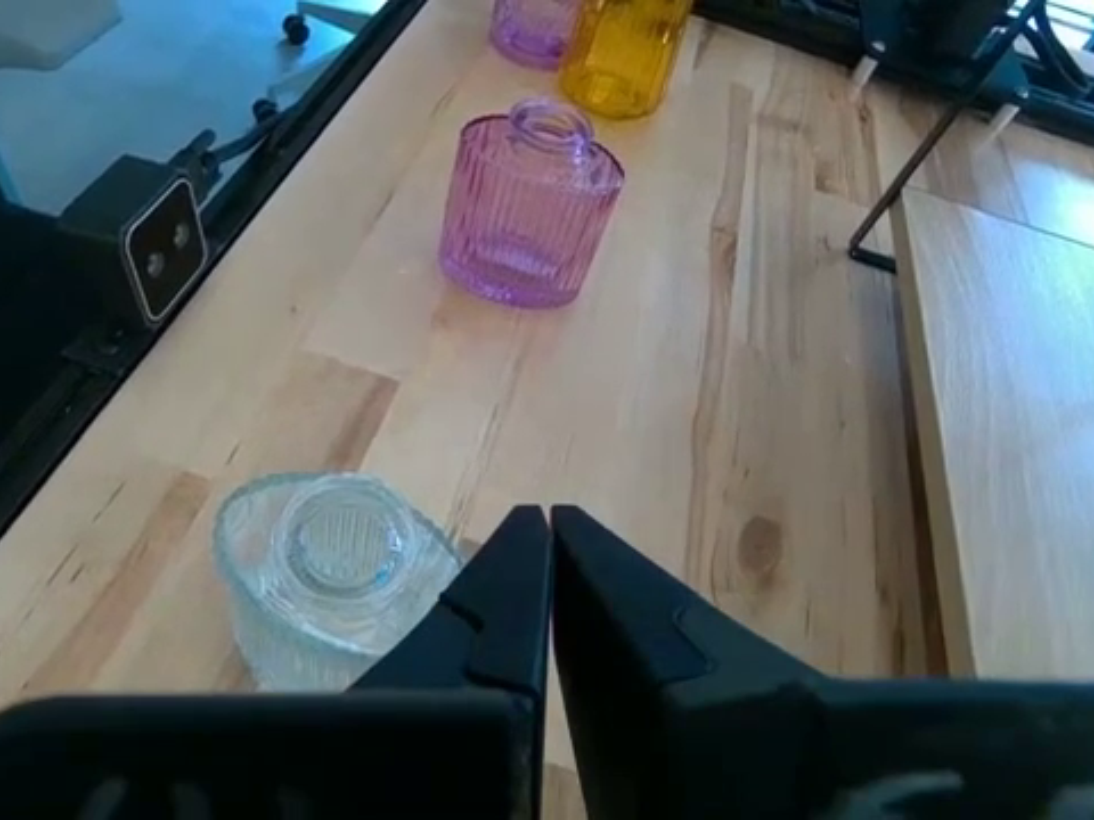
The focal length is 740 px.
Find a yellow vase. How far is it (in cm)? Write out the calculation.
Location: (616, 69)
Edge pixels: (573, 35), (671, 65)
Apparent size = √((671 − 573)² + (65 − 35)²) = 102 px
True size ≈ 6.1 cm
Depth = focal length × true size / apparent size = 740 × 6.1 / 102 = 44.3 cm
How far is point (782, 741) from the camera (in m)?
0.039
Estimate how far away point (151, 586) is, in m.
0.237
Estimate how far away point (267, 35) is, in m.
1.945
